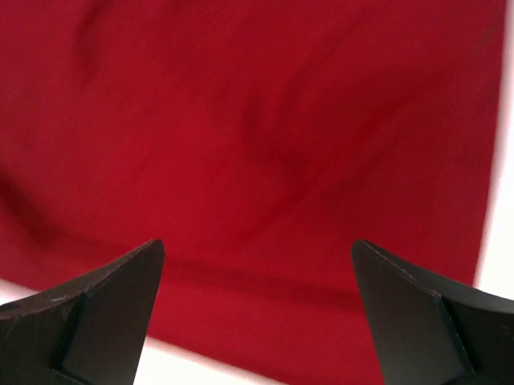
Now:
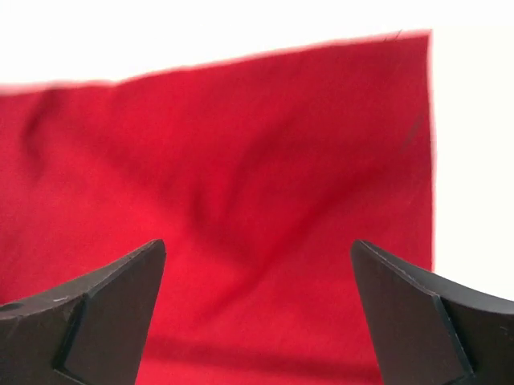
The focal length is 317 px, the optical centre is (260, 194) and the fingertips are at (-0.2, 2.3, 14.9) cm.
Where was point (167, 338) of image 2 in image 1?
[201, 263]
